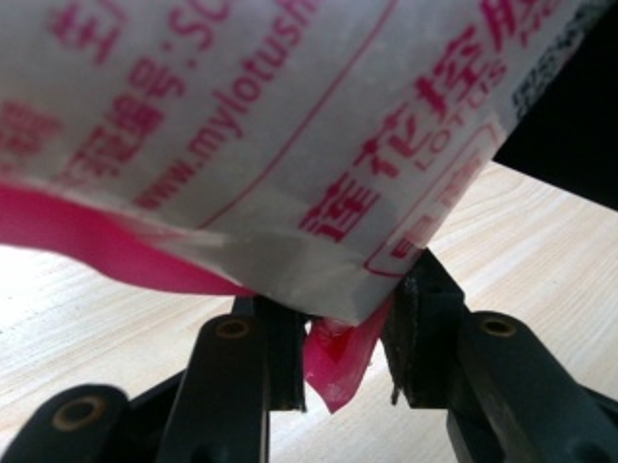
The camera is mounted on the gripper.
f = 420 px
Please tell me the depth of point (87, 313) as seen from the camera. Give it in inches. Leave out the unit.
7.1

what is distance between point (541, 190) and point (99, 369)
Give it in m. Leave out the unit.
0.294

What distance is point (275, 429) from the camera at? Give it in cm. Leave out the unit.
14.5

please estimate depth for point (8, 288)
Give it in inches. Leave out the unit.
7.5

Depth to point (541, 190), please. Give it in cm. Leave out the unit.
29.8

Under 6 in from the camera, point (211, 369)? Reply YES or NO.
YES

